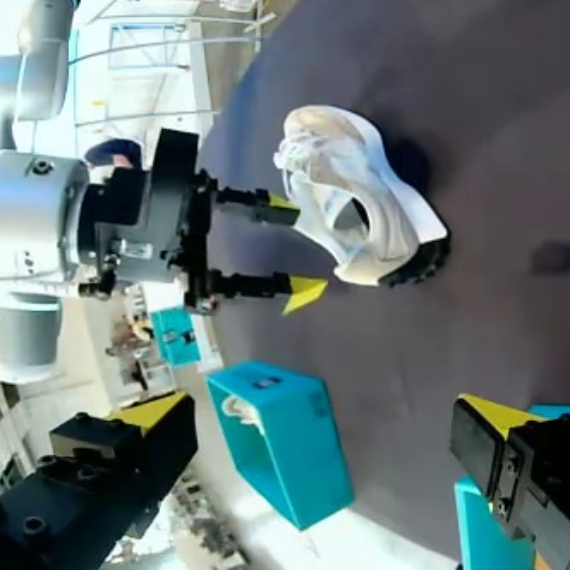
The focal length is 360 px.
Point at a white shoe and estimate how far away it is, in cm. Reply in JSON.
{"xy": [330, 157], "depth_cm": 39.0}
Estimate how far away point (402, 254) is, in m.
0.356
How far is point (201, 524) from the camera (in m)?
7.369
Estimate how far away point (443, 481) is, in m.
0.432
